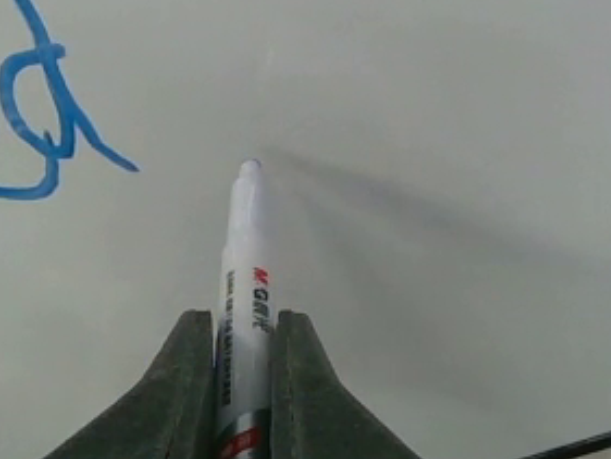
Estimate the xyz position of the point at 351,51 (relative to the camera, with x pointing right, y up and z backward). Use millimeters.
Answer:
(10, 39, -187)

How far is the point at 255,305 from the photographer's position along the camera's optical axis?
0.471 ft

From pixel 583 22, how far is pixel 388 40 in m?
0.04

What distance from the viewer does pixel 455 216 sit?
0.21 m

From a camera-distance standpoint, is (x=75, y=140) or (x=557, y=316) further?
(x=557, y=316)

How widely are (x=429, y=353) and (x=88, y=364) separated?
99mm

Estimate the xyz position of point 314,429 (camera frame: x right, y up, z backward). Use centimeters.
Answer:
(0.1, -2.2, -9.4)

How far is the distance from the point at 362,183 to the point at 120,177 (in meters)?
0.06

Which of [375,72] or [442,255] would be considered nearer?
[375,72]

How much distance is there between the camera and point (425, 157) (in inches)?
7.98

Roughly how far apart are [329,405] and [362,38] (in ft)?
0.34

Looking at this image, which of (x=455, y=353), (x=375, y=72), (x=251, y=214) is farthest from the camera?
(x=455, y=353)

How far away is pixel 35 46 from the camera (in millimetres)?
190

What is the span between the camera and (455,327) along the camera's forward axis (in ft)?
0.77

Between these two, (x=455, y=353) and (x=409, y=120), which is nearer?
(x=409, y=120)

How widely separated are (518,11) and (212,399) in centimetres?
11.5

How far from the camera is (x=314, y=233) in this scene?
218 mm

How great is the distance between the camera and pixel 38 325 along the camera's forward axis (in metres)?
0.24

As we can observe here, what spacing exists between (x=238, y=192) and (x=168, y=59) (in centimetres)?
3.7

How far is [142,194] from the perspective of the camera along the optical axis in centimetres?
21.2

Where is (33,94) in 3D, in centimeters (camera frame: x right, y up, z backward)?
(-6.4, 3.1, -19.7)

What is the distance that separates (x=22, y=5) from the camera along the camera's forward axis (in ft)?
0.60

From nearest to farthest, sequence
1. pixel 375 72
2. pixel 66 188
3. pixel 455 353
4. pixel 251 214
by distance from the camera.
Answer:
1. pixel 251 214
2. pixel 375 72
3. pixel 66 188
4. pixel 455 353
